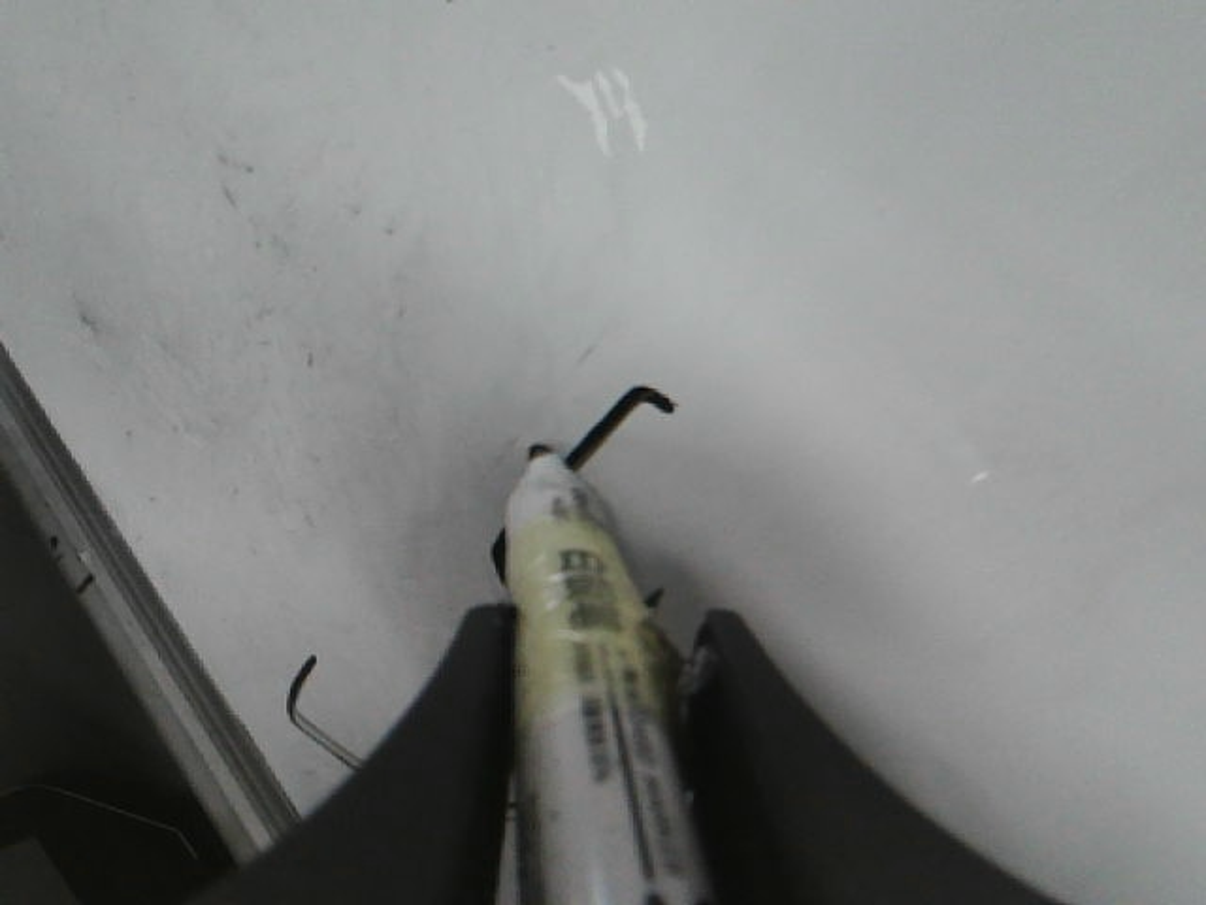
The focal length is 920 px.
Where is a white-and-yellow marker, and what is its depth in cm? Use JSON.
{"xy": [605, 821], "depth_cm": 7.5}
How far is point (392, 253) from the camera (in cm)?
18.3
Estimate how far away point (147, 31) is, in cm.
21.0
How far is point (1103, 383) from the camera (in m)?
0.129
